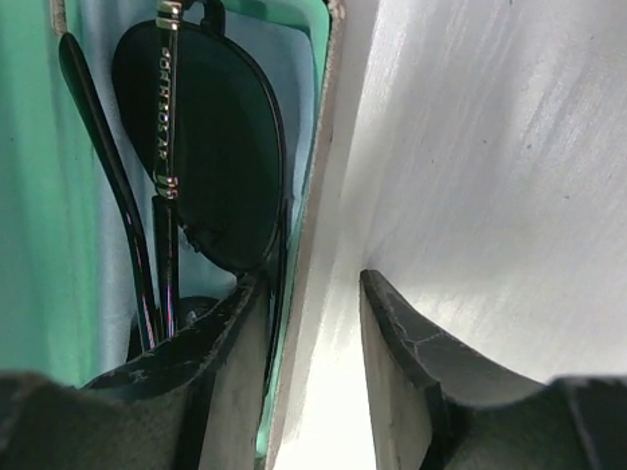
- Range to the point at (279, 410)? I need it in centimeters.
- 18cm
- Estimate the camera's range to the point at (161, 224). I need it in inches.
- 5in
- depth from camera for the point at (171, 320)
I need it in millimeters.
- 146mm
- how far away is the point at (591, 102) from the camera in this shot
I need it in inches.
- 5in
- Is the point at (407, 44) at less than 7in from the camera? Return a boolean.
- True
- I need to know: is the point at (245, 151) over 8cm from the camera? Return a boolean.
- True
